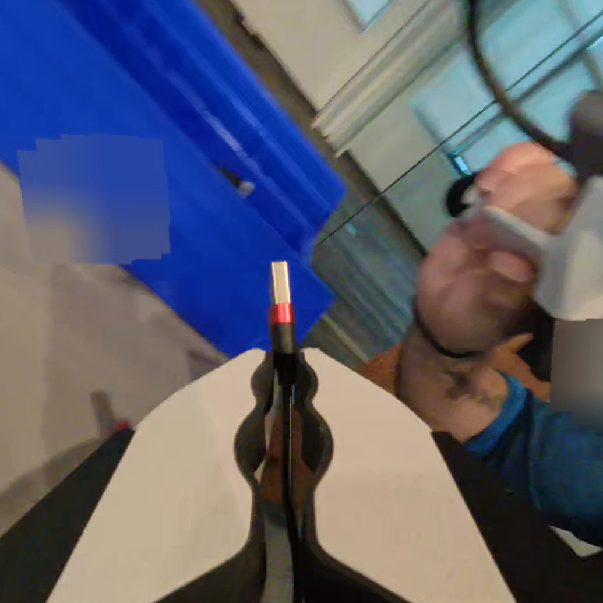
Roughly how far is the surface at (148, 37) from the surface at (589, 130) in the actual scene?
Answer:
39.1 cm
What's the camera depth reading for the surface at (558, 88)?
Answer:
483.2 cm
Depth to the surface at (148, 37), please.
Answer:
43.7 cm
